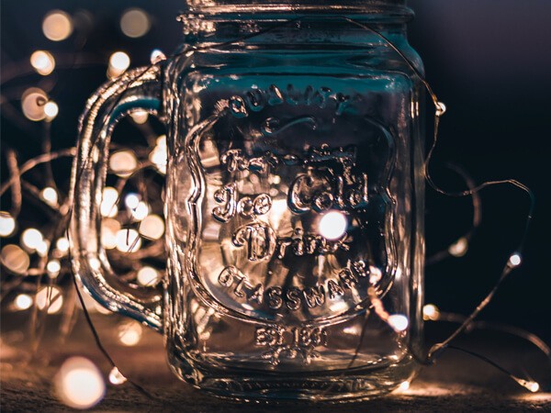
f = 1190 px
range to the jar handle near 93,187 (cm) = 38
